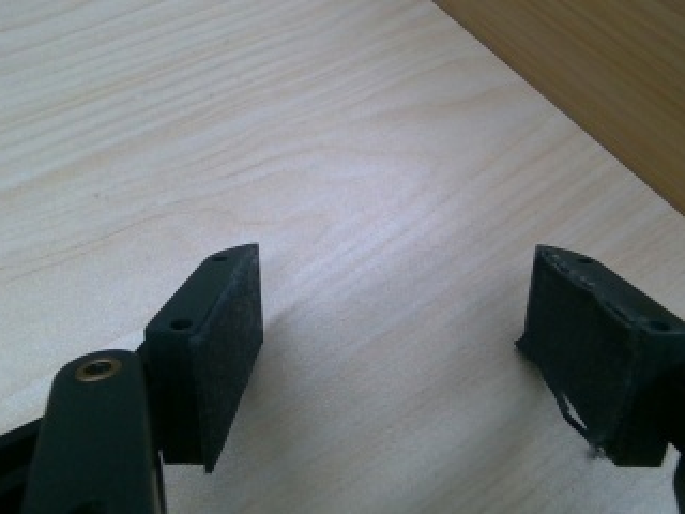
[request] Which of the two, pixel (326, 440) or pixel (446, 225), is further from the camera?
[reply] Pixel (446, 225)
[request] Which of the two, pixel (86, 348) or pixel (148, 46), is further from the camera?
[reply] Pixel (148, 46)
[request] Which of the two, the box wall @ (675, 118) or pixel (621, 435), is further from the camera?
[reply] The box wall @ (675, 118)
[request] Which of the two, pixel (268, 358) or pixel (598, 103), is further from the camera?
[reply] Pixel (598, 103)
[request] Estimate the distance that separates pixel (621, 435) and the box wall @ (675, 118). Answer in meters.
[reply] About 0.084 m
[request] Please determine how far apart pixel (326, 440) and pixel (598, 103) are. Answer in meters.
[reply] About 0.114 m
